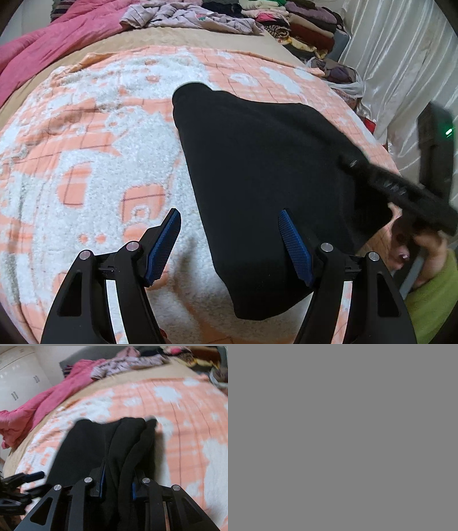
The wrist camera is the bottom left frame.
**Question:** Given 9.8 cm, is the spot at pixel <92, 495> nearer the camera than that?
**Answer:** yes

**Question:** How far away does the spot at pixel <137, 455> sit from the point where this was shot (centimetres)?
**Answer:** 10.9 cm

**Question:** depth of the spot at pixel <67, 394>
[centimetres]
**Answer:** 76.0 cm

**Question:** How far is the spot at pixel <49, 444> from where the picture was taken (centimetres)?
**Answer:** 34.1 cm

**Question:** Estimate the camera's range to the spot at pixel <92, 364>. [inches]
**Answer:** 44.0 in

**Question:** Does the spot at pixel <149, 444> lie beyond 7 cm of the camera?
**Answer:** yes

